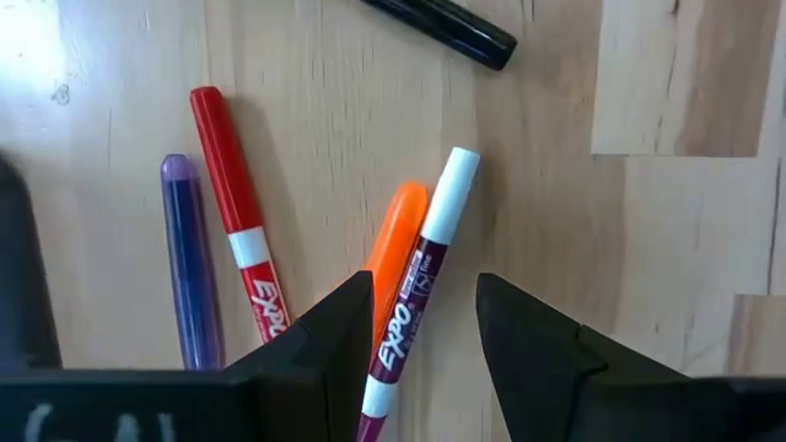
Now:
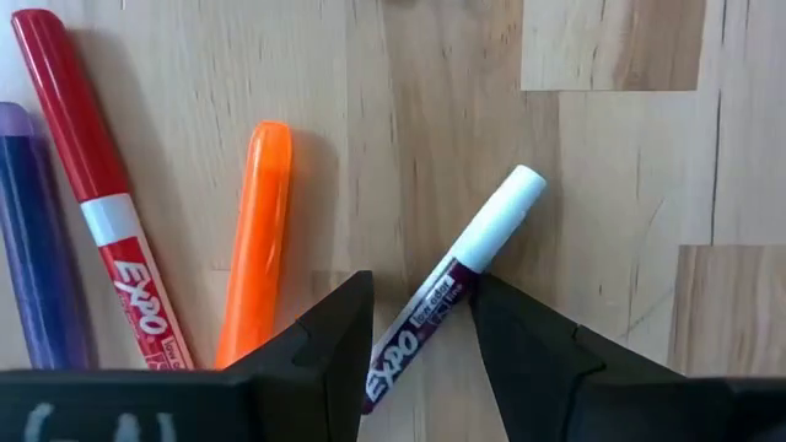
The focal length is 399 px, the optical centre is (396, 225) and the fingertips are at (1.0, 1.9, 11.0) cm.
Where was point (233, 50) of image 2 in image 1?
[349, 114]
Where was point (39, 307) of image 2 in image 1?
[190, 312]
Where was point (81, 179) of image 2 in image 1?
[230, 216]
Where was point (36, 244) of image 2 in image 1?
[191, 265]
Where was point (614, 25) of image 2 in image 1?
[679, 99]
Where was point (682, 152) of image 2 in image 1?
[740, 211]
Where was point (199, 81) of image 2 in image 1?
[319, 138]
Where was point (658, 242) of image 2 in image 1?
[715, 289]
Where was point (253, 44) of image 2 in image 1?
[364, 110]
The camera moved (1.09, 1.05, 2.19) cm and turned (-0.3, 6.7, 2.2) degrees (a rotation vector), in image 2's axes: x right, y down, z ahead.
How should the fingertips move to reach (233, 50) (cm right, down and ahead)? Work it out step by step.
Match in image 1: (349, 114)
Lens distortion: small
Without the rotation = (349, 114) rotated by (0.3, -6.7, -2.2) degrees = (296, 112)
Shift in x = 296 − 233 = 63 px
Pixels from centre = 296 − 396 = -100 px
Depth = (focal length × move right − pixels from centre × move ahead) / shift = (399 × 1.09 − (-100) × 2.19) / 63 = (434.91 − (-219)) / 63 = 653.91 / 63 = 10.4 cm
Right of the camera = (x − centre x) × depth / focal length = (233 − 396) × 10.4 / 399 = -4.2 cm
Down from the camera = (y − centre y) × depth / focal length = (50 − 225) × 10.4 / 399 = -4.6 cm
Offset = (right, down, depth) − fingertips = (-4.2, -4.6, 10.4) − (1.0, 1.9, 11.0) = (-5.2, -6.5, -0.6) cm
Would the fingertips close on that exact spot? no
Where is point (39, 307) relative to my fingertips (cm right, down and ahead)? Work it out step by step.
Match in image 1: (190, 312)
Lens distortion: small
Without the rotation = (190, 312) rotated by (0.3, -6.7, -2.2) degrees = (131, 325)
Shift in x = 131 − 39 = 92 px
Pixels from centre = 131 − 396 = -265 px
Depth = (focal length × move right − pixels from centre × move ahead) / shift = (399 × 1.09 − (-265) × 2.19) / 92 = (434.91 − (-580.35)) / 92 = 1015.26 / 92 = 11.0 cm
Right of the camera = (x − centre x) × depth / focal length = (39 − 396) × 11.0 / 399 = -9.8 cm
Down from the camera = (y − centre y) × depth / focal length = (307 − 225) × 11.0 / 399 = 2.3 cm
Offset = (right, down, depth) − fingertips = (-9.8, 2.3, 11.0) − (1.0, 1.9, 11.0) = (-10.8, 0.4, 0.0) cm
Would the fingertips close on that exact spot? no
